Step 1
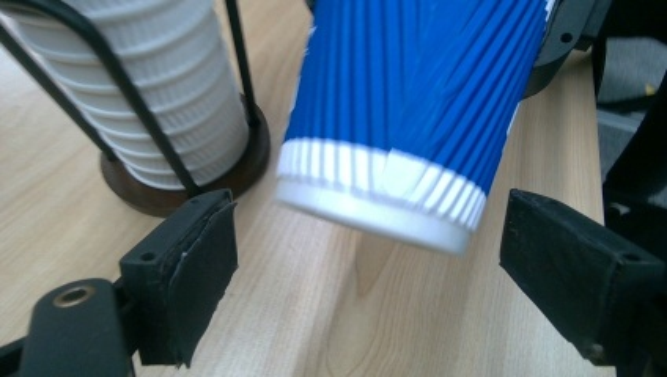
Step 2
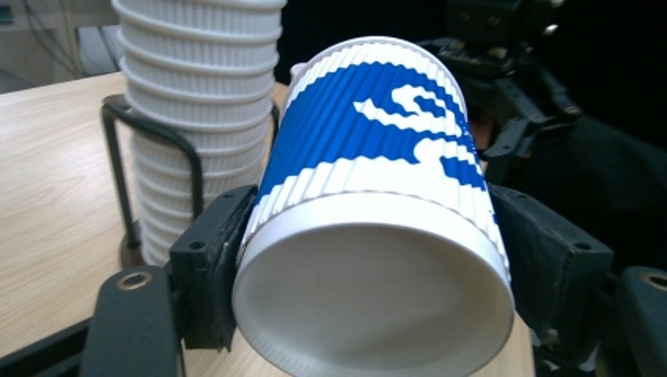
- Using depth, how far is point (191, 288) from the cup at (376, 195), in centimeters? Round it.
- 4 cm or so.
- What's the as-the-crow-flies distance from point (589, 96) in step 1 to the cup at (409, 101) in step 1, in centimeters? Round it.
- approx 28 cm
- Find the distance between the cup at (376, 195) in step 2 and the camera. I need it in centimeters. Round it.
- The depth is 6 cm.
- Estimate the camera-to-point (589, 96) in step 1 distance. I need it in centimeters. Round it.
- About 28 cm from the camera.
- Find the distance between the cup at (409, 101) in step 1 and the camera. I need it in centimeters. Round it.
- That's 7 cm.
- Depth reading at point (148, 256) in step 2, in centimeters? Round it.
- 23 cm or so.
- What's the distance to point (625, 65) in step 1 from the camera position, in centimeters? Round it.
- Somewhere near 138 cm.
